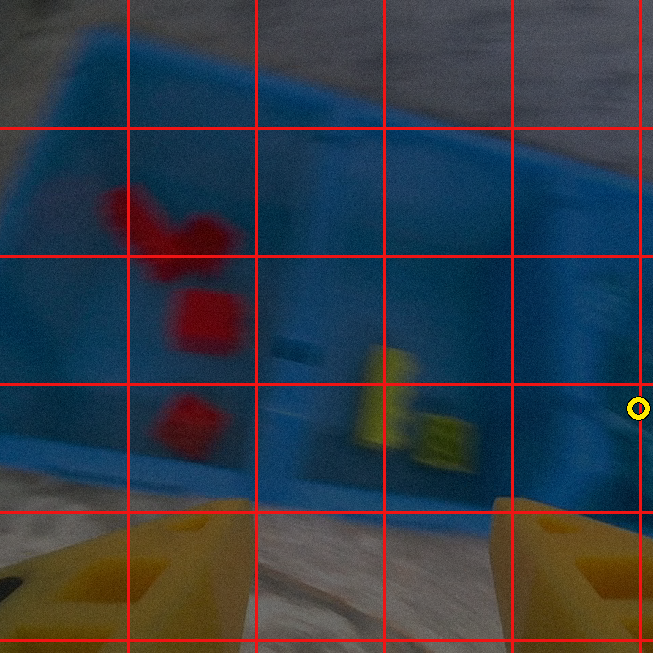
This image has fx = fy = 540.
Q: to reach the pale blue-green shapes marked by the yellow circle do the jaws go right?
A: Yes.
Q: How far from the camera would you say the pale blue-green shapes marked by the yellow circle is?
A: 40.7 centimetres.
